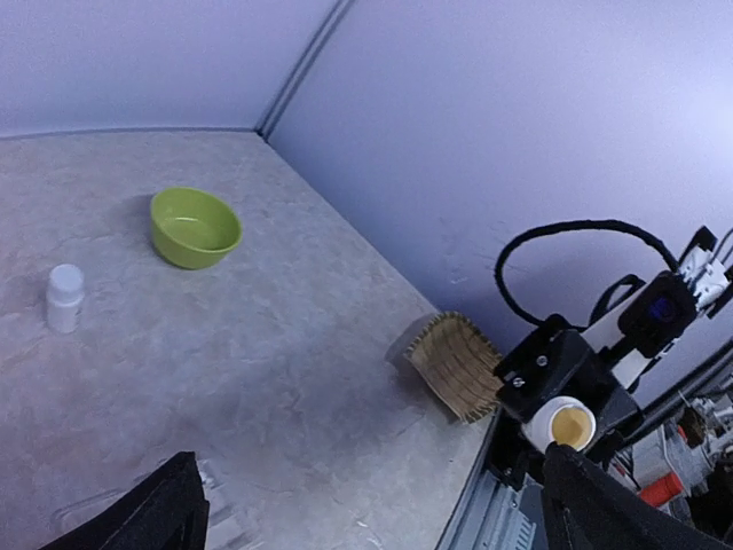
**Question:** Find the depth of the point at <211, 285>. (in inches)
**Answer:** 17.3in

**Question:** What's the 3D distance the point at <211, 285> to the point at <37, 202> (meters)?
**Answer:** 0.237m

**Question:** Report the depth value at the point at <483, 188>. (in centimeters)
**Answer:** 70.3cm

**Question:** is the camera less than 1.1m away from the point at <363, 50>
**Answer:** yes

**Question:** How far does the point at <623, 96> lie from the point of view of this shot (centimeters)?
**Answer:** 54.3cm

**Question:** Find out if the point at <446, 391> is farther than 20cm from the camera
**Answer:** yes

